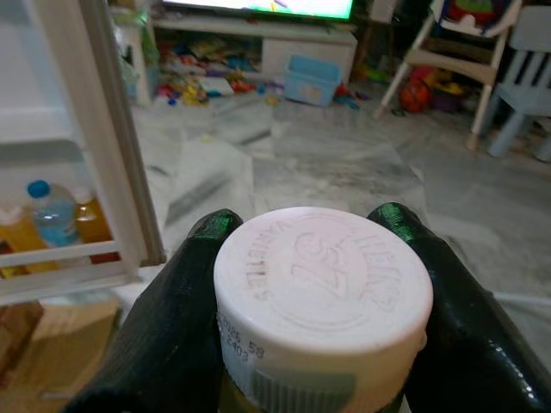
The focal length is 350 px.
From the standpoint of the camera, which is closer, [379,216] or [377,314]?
[377,314]

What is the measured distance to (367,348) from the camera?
53 millimetres

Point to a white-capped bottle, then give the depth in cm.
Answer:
(323, 288), 5.8 cm

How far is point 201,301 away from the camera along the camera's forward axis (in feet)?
0.198

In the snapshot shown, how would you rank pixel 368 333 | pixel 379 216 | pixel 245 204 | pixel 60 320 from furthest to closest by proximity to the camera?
pixel 245 204 → pixel 60 320 → pixel 379 216 → pixel 368 333

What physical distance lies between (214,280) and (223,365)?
20 millimetres

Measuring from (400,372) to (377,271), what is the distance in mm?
18

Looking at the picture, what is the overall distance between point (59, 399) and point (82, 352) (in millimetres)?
101

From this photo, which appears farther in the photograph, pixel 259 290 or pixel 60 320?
pixel 60 320

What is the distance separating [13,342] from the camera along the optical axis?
806 mm

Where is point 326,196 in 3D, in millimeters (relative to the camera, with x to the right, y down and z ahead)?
(201, -23, 1370)

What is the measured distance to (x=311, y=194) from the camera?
1.374 m

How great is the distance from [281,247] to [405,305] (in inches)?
0.91

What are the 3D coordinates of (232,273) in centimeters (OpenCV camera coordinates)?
(-0.8, 1.2, 6.0)

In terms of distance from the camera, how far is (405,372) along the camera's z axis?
0.199 ft

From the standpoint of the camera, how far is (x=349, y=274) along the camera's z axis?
0.060 meters

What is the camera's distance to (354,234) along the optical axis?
6.7cm

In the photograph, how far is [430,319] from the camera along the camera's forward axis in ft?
0.202
